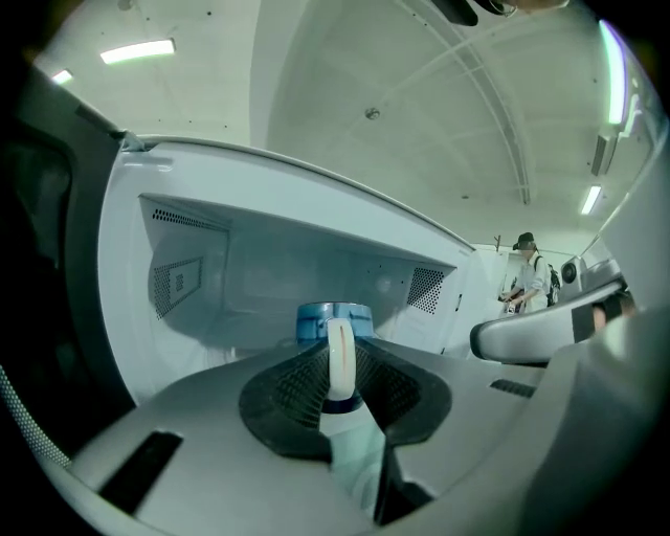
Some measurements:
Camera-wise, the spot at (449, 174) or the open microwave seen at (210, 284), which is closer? The open microwave seen at (210, 284).
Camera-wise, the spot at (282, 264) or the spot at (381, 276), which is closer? The spot at (381, 276).
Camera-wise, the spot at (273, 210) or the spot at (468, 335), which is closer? The spot at (273, 210).
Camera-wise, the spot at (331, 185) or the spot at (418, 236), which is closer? The spot at (331, 185).
